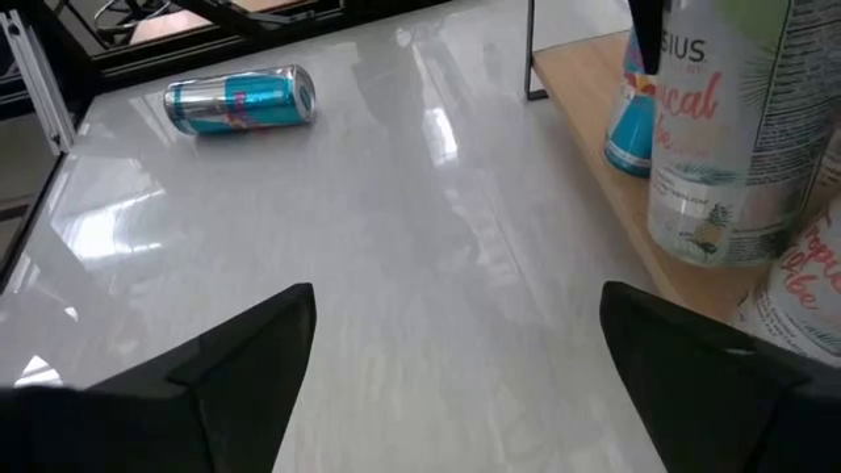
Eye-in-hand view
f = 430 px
Question: How far forward is the white can at pixel x=790, y=309, measured from the fingertips along where the gripper points (cm)? A rough figure will do.
Answer: 4 cm.

Question: How far forward is the wooden board at pixel x=576, y=66, measured from the fingertips along where the gripper points (cm)? A rough figure will do.
Answer: 27 cm.

Question: Do I correct left or right to get aligned with the white can at pixel x=790, y=309?
Answer: Right.

Question: How much should the claw move across and up or down to aim at the wooden board at pixel x=576, y=66 (cm)? A rough figure will do.
Answer: Right 12 cm and up 6 cm.

